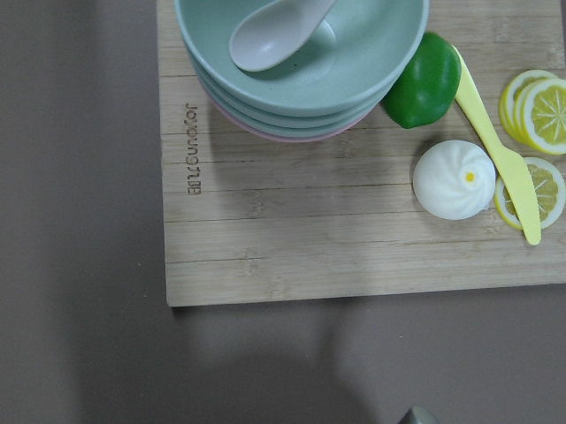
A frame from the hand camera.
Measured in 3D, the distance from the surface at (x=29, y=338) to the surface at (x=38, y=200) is 11 centimetres.
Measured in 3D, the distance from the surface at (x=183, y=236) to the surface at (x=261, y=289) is 7 centimetres.
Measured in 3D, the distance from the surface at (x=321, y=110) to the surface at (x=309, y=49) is 8 centimetres.
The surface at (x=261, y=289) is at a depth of 31 centimetres.
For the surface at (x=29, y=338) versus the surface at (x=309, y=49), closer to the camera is the surface at (x=309, y=49).
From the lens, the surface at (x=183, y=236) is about 31 centimetres away.
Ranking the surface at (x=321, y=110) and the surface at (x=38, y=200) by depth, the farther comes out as the surface at (x=38, y=200).
